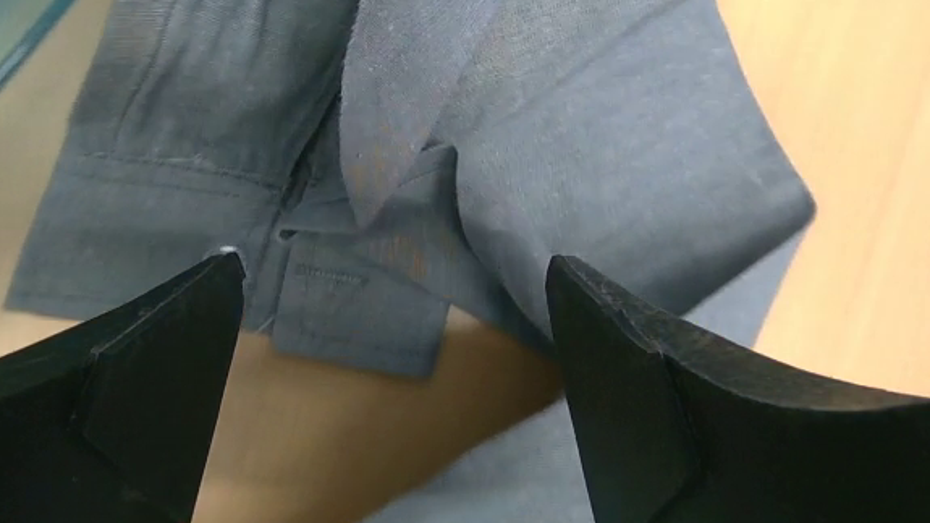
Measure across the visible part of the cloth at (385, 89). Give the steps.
Physical size ≈ 19.7 cm
Edges: (83, 89), (748, 89)
Size in pixels = 748 − 83 = 665 px
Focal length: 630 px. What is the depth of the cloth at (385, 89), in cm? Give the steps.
Depth = focal length × physical size / size in pixels = 630 × 19.7 / 665 = 18.7 cm
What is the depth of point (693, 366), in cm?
8.1
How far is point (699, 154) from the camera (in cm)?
20.0
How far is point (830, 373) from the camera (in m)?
0.224
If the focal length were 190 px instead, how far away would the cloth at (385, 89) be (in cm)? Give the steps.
Depth = focal length × physical size / size in pixels = 190 × 19.7 / 665 = 5.6 cm
